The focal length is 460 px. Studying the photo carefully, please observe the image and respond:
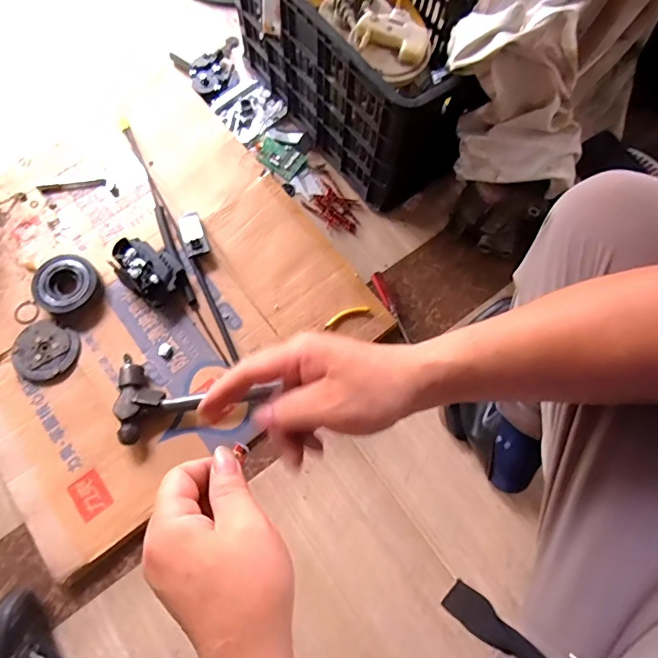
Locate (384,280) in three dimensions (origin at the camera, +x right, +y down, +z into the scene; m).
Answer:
(0.099, -0.088, 0.827)

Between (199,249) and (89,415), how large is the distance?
1.060 feet

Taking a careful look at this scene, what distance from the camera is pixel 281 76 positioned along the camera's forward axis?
0.863m

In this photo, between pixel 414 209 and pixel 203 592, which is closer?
pixel 203 592

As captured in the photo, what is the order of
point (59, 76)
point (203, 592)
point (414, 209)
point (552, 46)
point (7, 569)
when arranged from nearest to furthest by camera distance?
point (203, 592), point (552, 46), point (7, 569), point (414, 209), point (59, 76)

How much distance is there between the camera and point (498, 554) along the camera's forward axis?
2.331 ft

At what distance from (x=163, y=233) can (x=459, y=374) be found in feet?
2.222

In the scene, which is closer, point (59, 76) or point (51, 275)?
point (51, 275)

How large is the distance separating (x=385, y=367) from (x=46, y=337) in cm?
68.9

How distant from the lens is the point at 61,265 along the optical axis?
77.4cm

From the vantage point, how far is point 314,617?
674 mm

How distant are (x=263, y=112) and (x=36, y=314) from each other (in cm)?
56.9

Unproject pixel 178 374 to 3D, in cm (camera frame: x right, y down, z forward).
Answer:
(-24.9, 7.5, 76.4)

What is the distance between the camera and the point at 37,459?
0.712 m

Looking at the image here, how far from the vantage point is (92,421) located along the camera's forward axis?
73.6cm

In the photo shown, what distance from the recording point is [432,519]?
724mm

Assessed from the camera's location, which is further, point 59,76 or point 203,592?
point 59,76

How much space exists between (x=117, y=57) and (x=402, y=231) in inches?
30.07

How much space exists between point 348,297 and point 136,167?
19.01 inches

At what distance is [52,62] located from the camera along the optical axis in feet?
3.242

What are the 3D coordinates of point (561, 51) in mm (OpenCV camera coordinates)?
(315, -375, 618)

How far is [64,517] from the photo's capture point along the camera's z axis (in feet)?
2.243

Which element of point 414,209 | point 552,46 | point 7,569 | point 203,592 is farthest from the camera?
point 414,209
